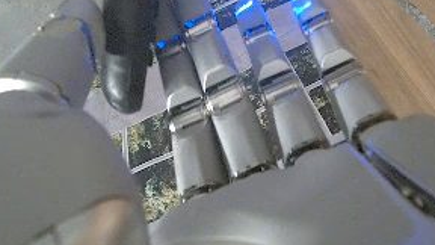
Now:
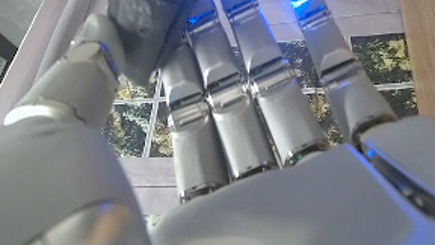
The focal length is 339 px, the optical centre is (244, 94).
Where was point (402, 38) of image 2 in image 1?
hidden
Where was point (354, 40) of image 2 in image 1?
[288, 54]
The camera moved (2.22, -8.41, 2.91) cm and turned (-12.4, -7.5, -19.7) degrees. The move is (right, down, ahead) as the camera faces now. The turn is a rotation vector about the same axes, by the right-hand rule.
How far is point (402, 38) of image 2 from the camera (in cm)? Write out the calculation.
Same point in image 1: hidden, so can't triangulate
Depth by eye ≈ 65.6 cm
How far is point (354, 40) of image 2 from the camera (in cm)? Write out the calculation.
Same point in image 1: (288, 54)
Lens distortion: small
Corrected for the turn = (288, 54) rotated by (12.4, 7.5, 19.7) degrees = (362, 2)
Disparity in y = 2 - 40 = -38 px
Pixels from centre = 2 - 94 = -92 px
Depth = (focal length × move down - pixels from centre × move ahead) / disparity = (339 × (-8.41) - (-92) × 2.91) / (-38) = (-2850.99 - (-267.72)) / (-38) = -2583.27 / (-38) = 68.0 cm
